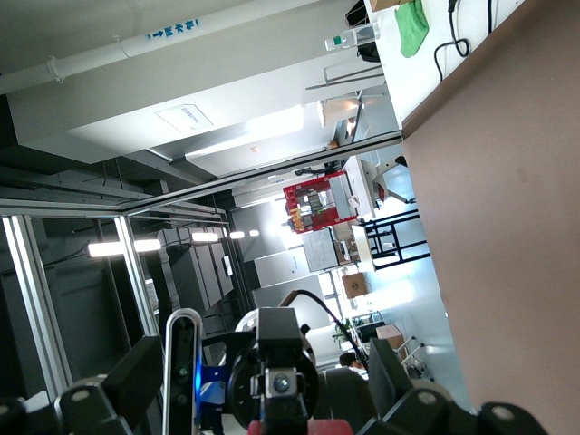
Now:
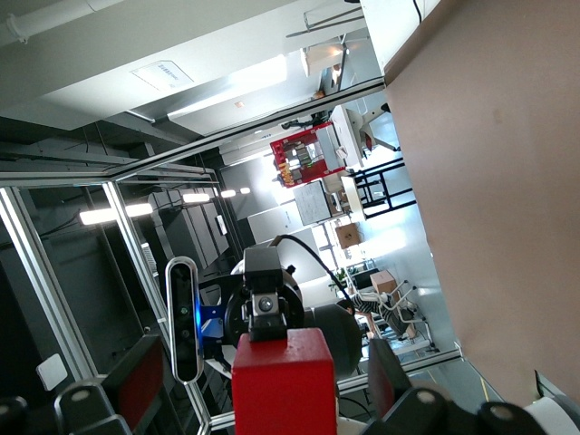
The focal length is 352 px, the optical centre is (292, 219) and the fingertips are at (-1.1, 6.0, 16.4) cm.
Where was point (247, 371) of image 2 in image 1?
out of view
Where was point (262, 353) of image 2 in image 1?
out of view
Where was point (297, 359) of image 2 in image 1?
out of view
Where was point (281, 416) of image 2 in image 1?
out of view
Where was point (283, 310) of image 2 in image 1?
[300, 389]
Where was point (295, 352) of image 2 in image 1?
out of view
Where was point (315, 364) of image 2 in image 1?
out of view
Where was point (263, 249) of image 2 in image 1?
[279, 310]
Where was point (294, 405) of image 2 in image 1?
out of view
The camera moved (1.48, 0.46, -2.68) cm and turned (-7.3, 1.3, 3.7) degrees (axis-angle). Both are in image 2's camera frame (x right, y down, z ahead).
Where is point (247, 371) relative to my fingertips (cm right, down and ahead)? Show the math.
In image 1: out of view, so can't triangulate
Estimated depth ≈ 15.6 cm
Right of the camera = (x − centre x) × depth / focal length = (247 − 292) × 15.6 / 352 = -2.0 cm
Down from the camera = (y − centre y) × depth / focal length = (371 − 219) × 15.6 / 352 = 6.7 cm
Offset = (right, down, depth) − fingertips = (-2.0, 6.7, 15.6) − (-1.1, 6.0, 16.4) = (-0.9, 0.7, -0.8) cm
Between the fingers? yes
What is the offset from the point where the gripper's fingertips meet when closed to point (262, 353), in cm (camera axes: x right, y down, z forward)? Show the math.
In image 1: out of view, so can't triangulate
Estimated depth ≈ 16.8 cm
Right of the camera = (x − centre x) × depth / focal length = (262 − 292) × 16.8 / 352 = -1.4 cm
Down from the camera = (y − centre y) × depth / focal length = (353 − 219) × 16.8 / 352 = 6.4 cm
Offset = (right, down, depth) − fingertips = (-1.4, 6.4, 16.8) − (-1.1, 6.0, 16.4) = (-0.3, 0.4, 0.4) cm
Between the fingers? yes
